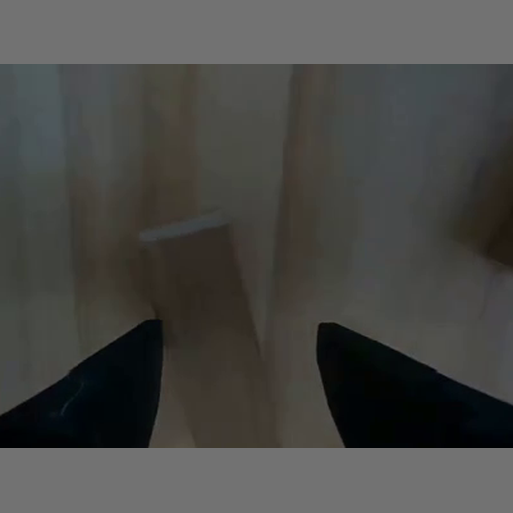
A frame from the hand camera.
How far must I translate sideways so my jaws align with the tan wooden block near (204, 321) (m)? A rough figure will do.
0.01 m left.
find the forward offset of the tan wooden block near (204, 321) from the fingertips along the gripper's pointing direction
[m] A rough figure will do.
0.01 m.
